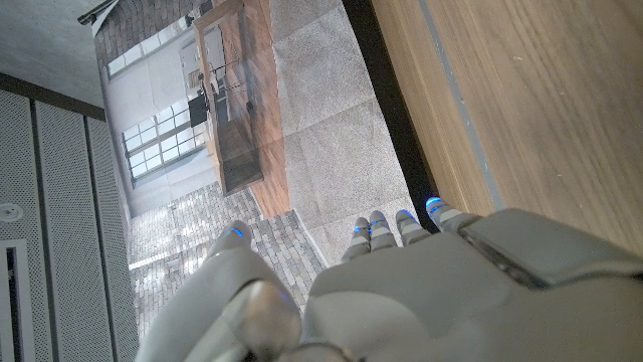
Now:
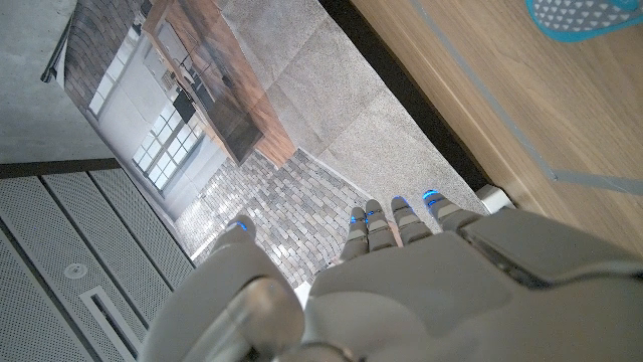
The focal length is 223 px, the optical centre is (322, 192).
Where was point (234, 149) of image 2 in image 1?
[227, 176]
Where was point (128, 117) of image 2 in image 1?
[139, 92]
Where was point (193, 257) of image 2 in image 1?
[131, 267]
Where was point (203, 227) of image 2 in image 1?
[157, 240]
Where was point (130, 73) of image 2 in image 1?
[162, 55]
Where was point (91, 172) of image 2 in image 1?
[88, 118]
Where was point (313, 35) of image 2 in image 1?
[353, 108]
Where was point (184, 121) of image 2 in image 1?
[191, 123]
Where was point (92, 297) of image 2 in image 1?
[9, 249]
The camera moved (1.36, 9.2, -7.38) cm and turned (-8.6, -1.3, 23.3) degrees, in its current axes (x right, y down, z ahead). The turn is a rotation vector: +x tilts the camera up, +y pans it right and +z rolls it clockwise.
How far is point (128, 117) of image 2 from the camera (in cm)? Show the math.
Match in image 1: (139, 92)
Lens distortion: small, but non-square pixels can throw off triangulation
Depth ~ 74.1 cm
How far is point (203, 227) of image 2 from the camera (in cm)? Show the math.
Match in image 1: (157, 240)
Lens distortion: small
Without the rotation = (157, 240) rotated by (8.6, 1.3, -23.3) degrees = (195, 263)
Disparity in y = 263 - 227 = 36 px
Pixels from centre = 263 - 192 = 71 px
Depth = (focal length * move down - pixels from centre * move ahead) / disparity = (223 * 9.2 - 71 * (-7.38)) / 36 = (2051.6 - (-523.98)) / 36 = 2575.58 / 36 = 71.5 cm
